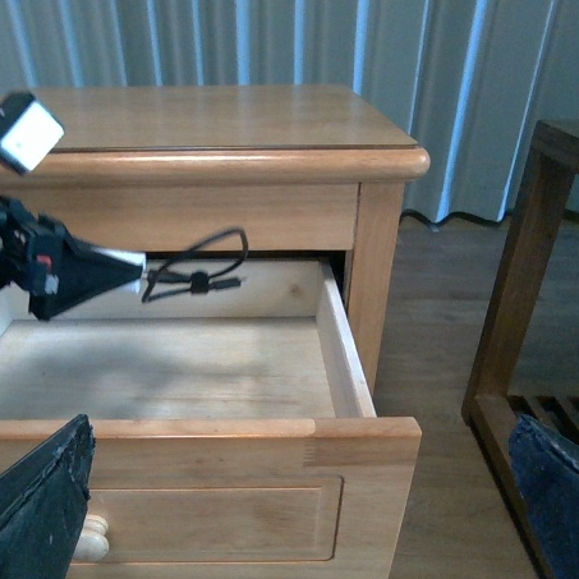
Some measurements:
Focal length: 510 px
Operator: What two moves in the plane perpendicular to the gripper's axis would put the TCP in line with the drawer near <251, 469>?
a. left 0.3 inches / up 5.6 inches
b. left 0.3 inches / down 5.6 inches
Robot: b
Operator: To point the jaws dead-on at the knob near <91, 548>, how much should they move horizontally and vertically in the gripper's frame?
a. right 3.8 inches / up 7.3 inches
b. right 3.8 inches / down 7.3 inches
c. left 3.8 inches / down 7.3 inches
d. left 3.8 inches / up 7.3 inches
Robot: c
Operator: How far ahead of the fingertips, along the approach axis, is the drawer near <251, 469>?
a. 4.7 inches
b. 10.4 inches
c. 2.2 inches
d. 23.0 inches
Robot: a
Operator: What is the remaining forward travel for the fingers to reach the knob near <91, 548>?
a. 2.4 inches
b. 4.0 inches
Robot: b
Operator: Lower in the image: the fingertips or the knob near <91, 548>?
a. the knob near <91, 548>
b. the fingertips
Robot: a
